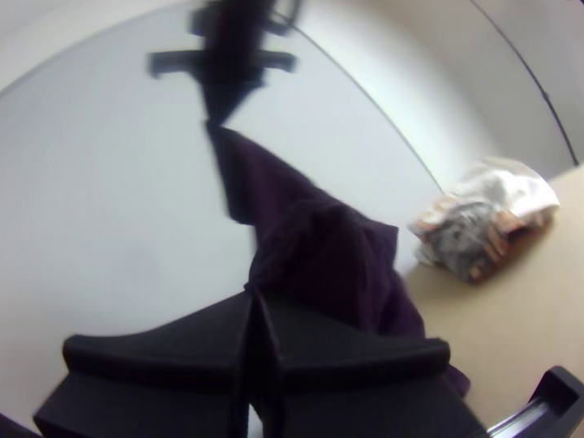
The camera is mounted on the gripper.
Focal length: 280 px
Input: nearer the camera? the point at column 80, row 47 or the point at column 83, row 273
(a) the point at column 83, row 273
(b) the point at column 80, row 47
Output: (a)
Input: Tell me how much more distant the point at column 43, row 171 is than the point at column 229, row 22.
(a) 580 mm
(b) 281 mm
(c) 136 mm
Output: (b)
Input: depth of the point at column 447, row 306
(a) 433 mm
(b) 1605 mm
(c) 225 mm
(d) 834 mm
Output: (a)
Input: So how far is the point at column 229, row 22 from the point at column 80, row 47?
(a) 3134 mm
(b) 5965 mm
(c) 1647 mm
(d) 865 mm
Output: (d)
